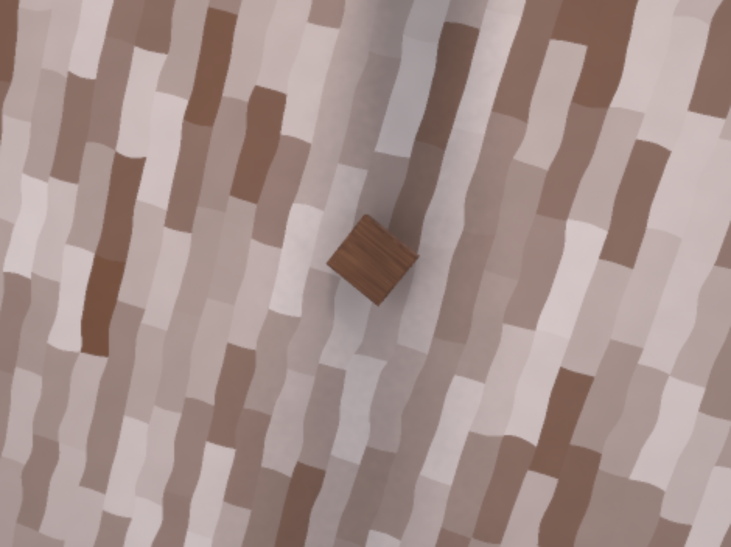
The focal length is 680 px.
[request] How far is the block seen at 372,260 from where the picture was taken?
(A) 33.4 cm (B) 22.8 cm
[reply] (A) 33.4 cm
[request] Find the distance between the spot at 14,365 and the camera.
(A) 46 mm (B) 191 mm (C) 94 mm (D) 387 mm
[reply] (D) 387 mm
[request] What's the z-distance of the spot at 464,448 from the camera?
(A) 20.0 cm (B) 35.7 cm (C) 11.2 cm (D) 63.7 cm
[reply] (B) 35.7 cm
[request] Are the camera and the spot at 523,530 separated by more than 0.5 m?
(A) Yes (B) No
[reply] (B) No
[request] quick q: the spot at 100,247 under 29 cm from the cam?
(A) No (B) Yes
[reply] (A) No
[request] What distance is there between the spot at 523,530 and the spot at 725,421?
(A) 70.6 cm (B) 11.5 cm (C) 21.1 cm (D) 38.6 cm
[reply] (B) 11.5 cm
